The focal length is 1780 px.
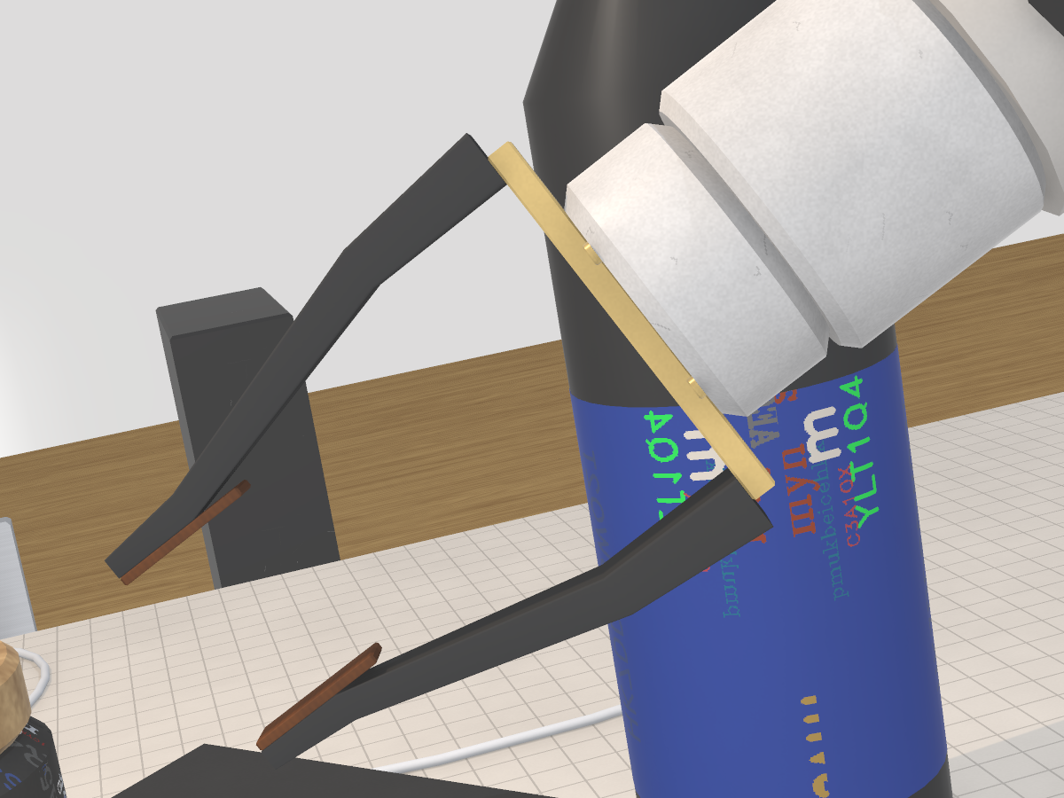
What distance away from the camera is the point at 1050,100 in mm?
336

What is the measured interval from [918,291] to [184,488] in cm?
15.8

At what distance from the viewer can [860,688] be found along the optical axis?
0.454 metres

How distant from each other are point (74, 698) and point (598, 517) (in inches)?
15.11

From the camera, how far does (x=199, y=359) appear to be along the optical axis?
6.915ft

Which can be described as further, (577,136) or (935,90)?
(577,136)

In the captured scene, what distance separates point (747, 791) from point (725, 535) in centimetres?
11.4

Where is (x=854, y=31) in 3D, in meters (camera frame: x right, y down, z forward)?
(0.062, -0.071, 0.341)

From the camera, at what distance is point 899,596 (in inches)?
18.10

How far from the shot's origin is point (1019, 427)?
947 millimetres

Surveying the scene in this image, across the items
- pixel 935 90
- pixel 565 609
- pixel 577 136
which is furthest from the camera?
pixel 577 136

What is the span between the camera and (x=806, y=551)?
1.456 feet

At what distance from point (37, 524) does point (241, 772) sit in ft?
11.335

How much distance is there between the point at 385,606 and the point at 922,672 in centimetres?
39.6

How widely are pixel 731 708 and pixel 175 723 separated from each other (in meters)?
0.337

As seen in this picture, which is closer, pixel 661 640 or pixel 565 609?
pixel 565 609

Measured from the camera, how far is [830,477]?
44.2 cm

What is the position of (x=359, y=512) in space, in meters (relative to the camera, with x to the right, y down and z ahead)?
(-0.344, 0.227, 3.543)

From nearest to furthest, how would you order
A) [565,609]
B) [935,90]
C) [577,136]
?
1. [935,90]
2. [565,609]
3. [577,136]

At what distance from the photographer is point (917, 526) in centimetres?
47.2

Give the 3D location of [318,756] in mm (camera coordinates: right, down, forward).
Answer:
(-80, 134, 664)

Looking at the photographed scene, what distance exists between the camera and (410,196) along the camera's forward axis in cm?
36.6
